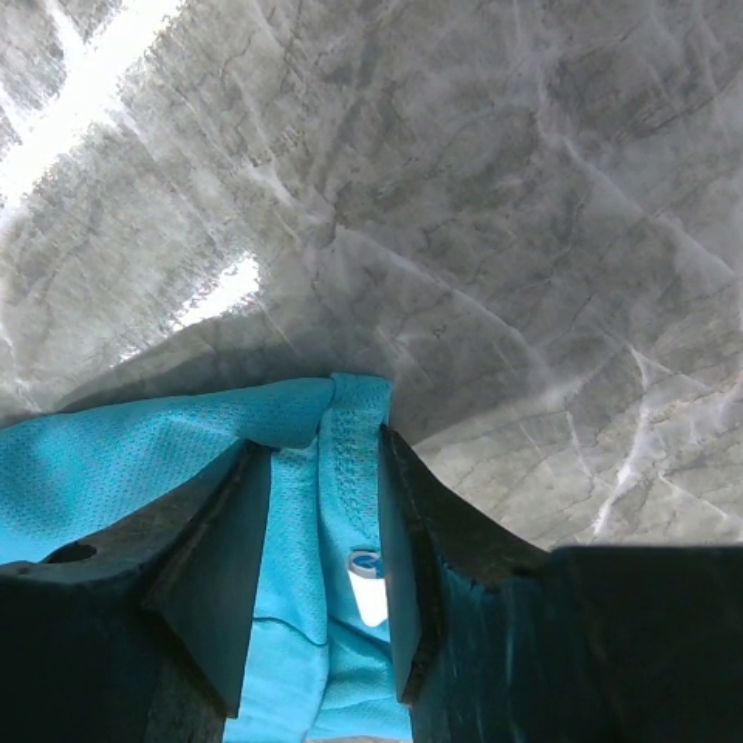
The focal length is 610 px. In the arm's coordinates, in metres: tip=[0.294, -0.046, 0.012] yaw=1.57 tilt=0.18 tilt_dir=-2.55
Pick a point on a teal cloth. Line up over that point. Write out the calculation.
Teal cloth: at (2, 496)
Where the gripper would land: (322, 443)
Error right in the picture: about -0.081 m
Error up in the picture: about -0.013 m
Picture right, in the arm's axes = (cos(yaw), sin(yaw)) = (cos(1.57), sin(1.57)) = (0.001, 1.000)
Picture up, in the arm's axes = (-sin(yaw), cos(yaw)) = (-1.000, 0.001)
Move = error right * picture right + error up * picture up = -0.081 * (0.001, 1.000) + (-0.013) * (-1.000, 0.001) = (0.013, -0.081) m
Target = tip + move = (0.294, -0.046) + (0.013, -0.081) = (0.307, -0.127) m
Length of the move = sqrt(0.013^2 + (-0.081)^2) = 0.082 m
Lined up before moving (within 0.02 m)? 0.082 >= 0.02, so no
